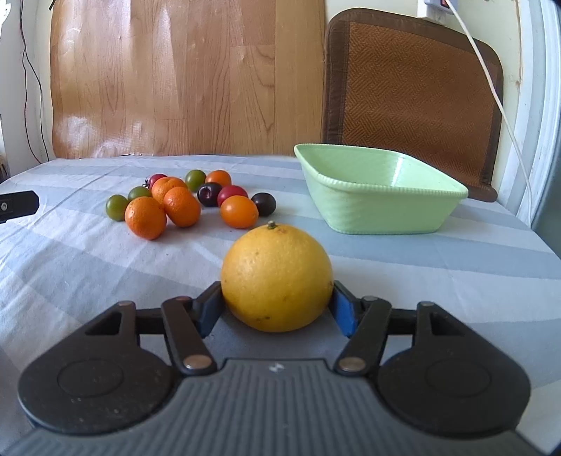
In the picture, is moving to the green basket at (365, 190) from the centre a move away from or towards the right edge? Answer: towards
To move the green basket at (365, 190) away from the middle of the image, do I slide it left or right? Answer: right
